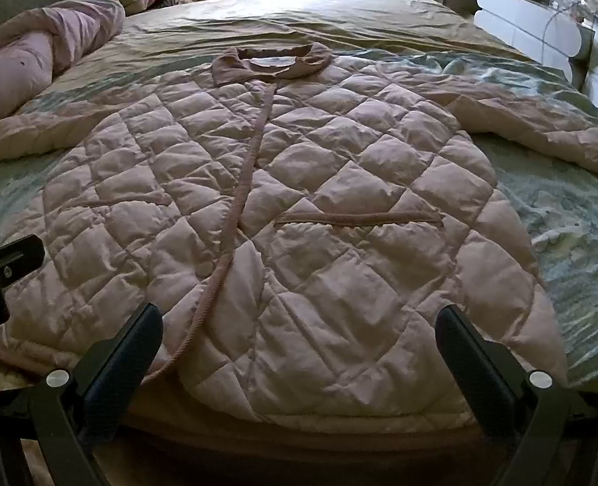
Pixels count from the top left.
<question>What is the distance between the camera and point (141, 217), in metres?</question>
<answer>approximately 0.220 m</answer>
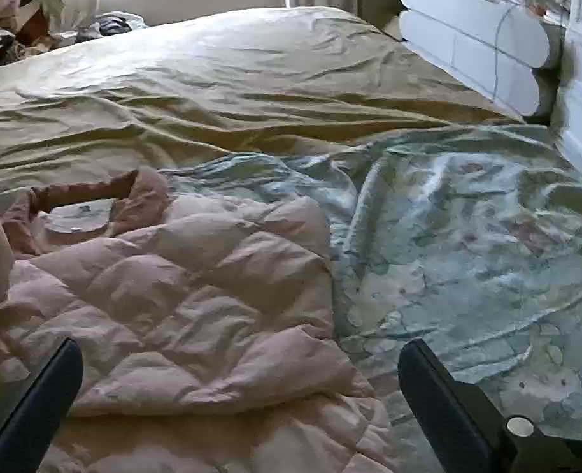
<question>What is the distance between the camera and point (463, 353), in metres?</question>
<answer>approximately 0.297 m</answer>
